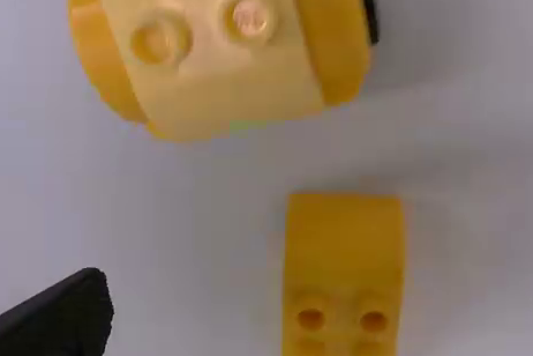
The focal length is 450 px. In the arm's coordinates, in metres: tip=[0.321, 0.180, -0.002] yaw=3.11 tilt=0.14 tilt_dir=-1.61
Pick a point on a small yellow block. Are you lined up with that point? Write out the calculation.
Small yellow block: pixel (345, 288)
Going straight down, the gripper lands at: (326, 250)
Offset right in the picture: about 0.004 m
Offset up in the picture: about -0.010 m
Picture right, in the arm's axes = (cos(yaw), sin(yaw)) = (cos(3.11), sin(3.11)) = (-1.000, 0.032)
Picture up, in the arm's axes = (-sin(yaw), cos(yaw)) = (-0.032, -1.000)
Move = offset right * picture right + offset up * picture up = 0.004 * (-1.000, 0.032) + (-0.010) * (-0.032, -1.000) = (-0.004, 0.010) m
Goal = tip + move = (0.321, 0.180) + (-0.004, 0.010) = (0.317, 0.190) m
Length of the move = sqrt((-0.004)^2 + 0.010^2) = 0.011 m
Lined up (within 0.02 m)? 0.011 < 0.02, so yes
